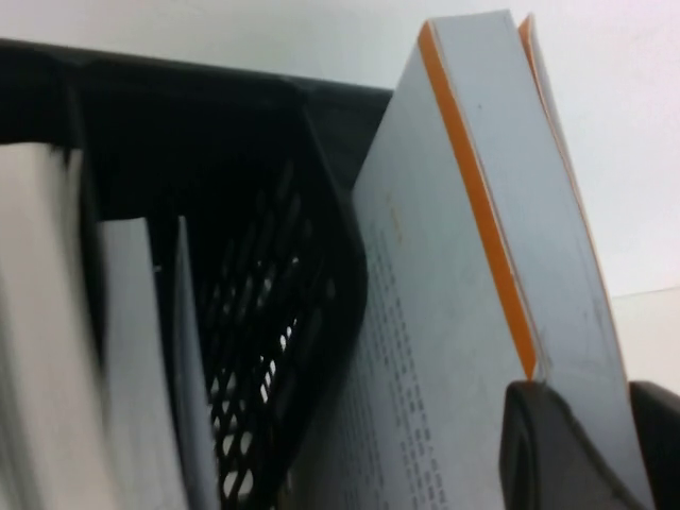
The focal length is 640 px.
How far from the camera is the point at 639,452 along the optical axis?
0.344ft

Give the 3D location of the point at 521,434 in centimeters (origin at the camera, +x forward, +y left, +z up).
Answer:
(9.7, -2.8, -2.5)

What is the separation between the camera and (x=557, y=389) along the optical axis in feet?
0.356

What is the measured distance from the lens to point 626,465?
10.7 centimetres

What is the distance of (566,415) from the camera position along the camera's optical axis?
9.6 cm

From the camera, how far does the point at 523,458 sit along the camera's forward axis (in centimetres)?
9.6

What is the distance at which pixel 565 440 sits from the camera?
0.291 feet

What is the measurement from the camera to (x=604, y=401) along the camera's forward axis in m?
0.107

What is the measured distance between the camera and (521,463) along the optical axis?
9.8cm

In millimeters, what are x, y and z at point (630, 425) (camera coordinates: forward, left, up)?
(107, -48, -26)

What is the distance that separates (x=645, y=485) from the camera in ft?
0.338
